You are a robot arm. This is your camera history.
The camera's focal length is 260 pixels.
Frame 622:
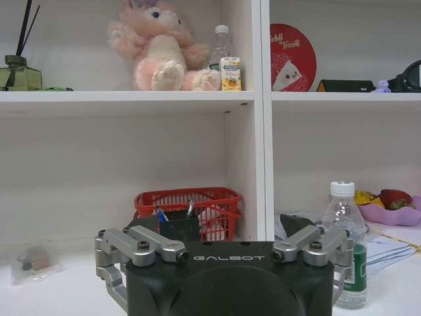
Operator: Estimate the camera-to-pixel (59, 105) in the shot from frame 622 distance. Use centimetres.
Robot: 46.7 centimeters
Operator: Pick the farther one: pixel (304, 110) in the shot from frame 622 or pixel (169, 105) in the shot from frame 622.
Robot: Pixel (304, 110) in the shot from frame 622
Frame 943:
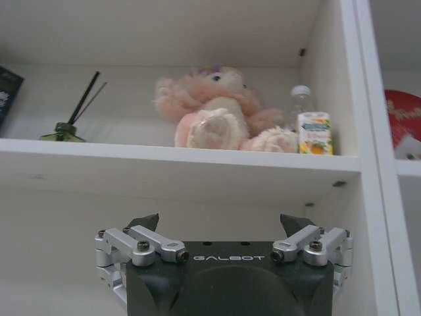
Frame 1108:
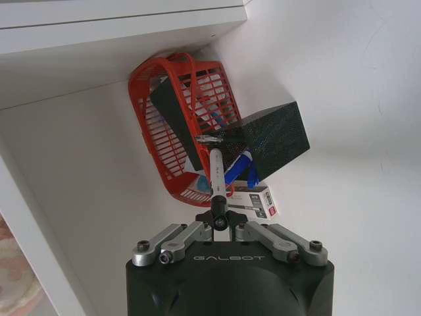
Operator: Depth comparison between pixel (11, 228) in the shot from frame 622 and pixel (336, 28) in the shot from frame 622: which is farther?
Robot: Pixel (336, 28) in the shot from frame 622
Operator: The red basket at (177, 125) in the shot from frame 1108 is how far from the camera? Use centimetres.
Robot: 46.4 centimeters
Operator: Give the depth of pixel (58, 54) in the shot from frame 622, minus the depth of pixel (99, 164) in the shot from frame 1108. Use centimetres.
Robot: 18.3 centimeters
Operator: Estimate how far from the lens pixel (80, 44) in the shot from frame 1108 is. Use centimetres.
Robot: 23.5 centimeters
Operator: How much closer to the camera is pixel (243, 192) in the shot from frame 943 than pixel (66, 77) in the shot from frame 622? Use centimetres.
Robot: 24.2 centimeters
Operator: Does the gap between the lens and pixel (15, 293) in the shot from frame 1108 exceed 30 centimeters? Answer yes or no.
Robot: No
